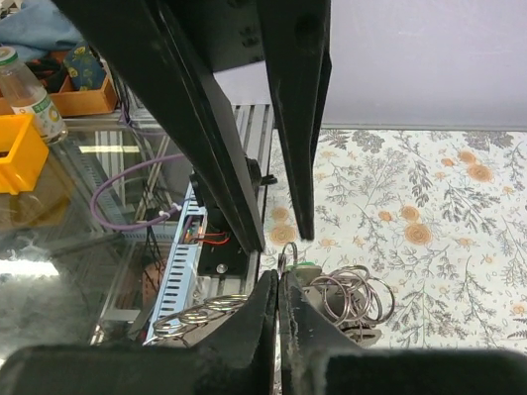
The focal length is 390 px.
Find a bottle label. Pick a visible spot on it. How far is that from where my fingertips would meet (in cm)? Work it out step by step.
Where the fingertips would meet: pixel (280, 278), depth ~ 14.9 cm
Bottle label: pixel (48, 121), depth ~ 69.3 cm
Forward = object depth - fingertip depth = 69.3 - 14.9 = 54.4 cm
Right of the fingertips ~ -42.2 cm
Down from the fingertips ~ -21.5 cm
Straight-line distance = sqrt(forward**2 + right**2 + down**2) = sqrt(54.4**2 + (-42.2)**2 + (-21.5)**2) = 72.1 cm
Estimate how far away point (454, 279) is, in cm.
53.0
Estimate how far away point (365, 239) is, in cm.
57.7
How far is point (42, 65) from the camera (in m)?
0.79
